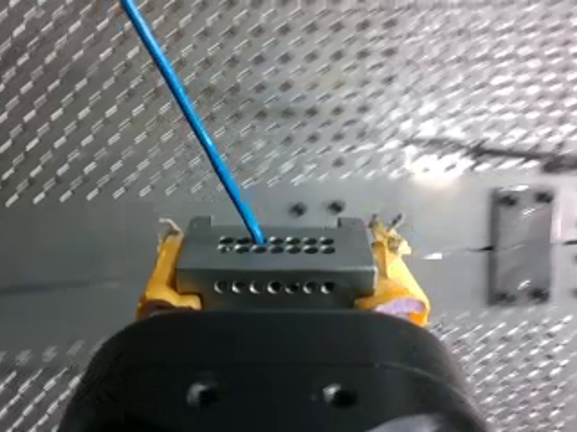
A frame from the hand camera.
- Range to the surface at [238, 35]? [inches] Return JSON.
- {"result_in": 15.9}
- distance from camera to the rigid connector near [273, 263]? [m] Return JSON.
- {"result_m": 0.117}
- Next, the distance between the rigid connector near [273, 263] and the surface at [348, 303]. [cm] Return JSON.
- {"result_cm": 1.9}
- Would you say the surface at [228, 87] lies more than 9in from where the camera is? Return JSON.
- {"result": true}
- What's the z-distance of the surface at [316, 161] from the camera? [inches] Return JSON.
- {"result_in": 16.8}
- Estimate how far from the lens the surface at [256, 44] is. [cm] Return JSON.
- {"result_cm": 40.7}
